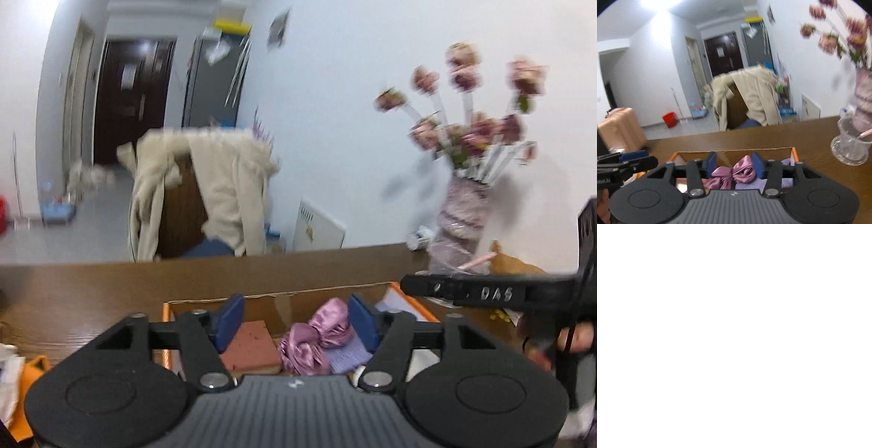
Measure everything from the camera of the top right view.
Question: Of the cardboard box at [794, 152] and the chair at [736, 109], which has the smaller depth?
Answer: the cardboard box

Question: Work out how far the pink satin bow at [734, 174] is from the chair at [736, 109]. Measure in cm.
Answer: 77.8 cm

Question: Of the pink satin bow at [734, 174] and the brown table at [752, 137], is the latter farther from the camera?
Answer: yes

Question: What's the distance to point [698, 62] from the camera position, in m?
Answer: 3.523 m

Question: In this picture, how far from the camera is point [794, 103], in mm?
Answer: 1577 mm

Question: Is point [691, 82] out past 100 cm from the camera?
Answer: yes

